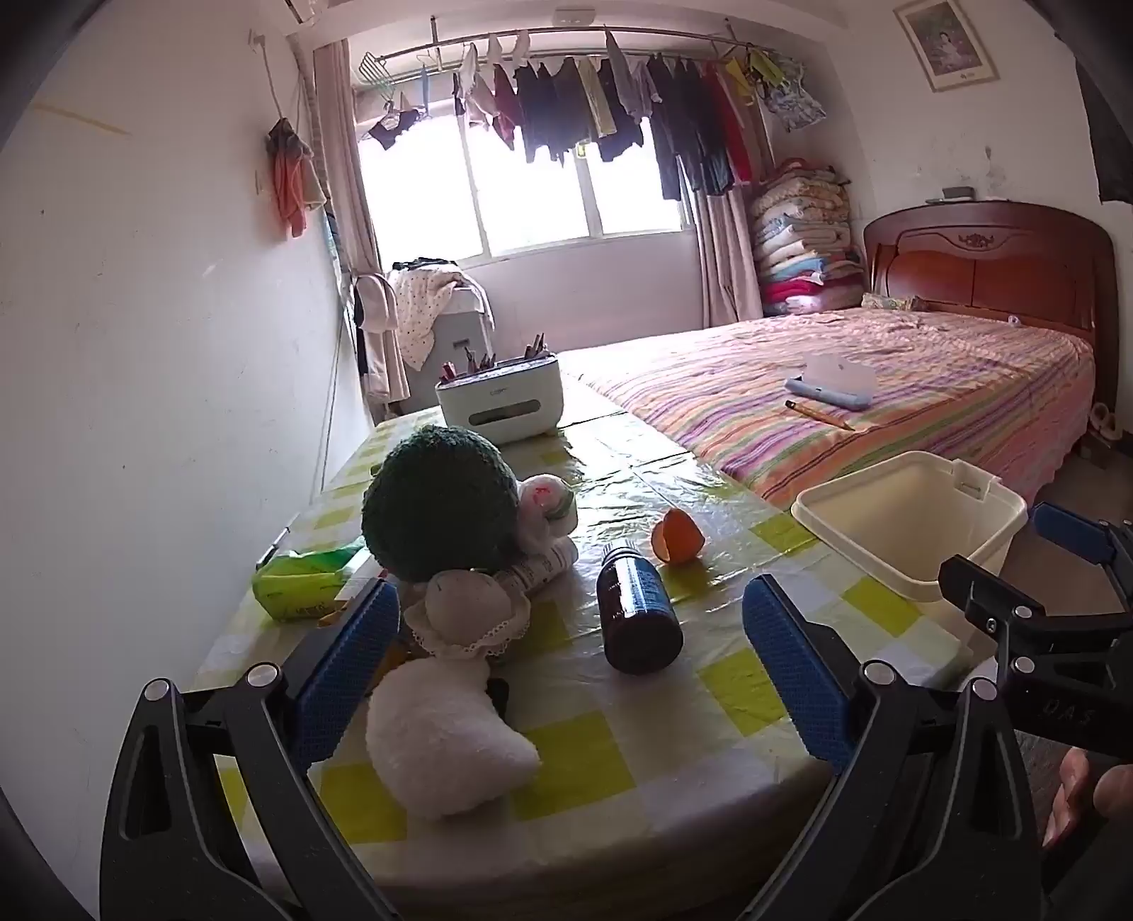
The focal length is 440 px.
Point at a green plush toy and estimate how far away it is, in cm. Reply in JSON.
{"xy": [442, 500], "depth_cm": 25.6}
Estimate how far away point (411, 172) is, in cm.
228.5
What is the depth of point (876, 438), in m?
0.46
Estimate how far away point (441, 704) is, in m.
0.17
